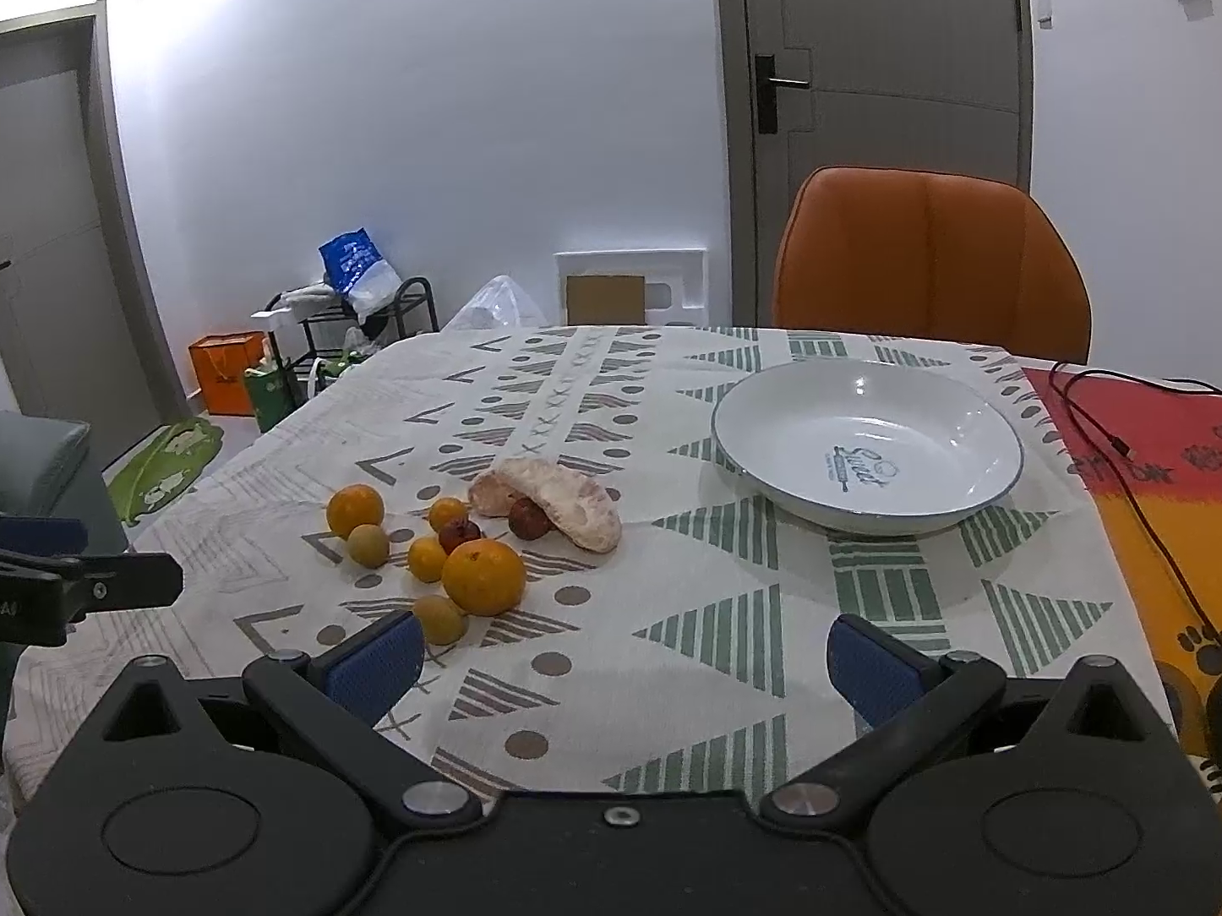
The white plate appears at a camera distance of 42.1 cm.
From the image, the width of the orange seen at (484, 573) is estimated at 4.2 cm.
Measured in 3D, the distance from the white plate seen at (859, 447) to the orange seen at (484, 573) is 26.9 cm.
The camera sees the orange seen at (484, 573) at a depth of 30.8 cm.
